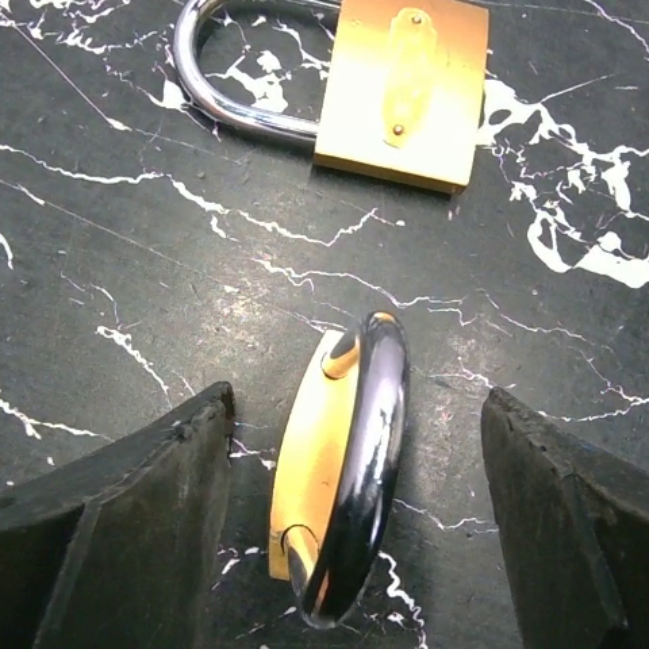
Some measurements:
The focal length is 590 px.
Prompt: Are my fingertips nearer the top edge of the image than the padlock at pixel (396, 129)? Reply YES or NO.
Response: NO.

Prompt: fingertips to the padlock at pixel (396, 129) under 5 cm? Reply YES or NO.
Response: NO.

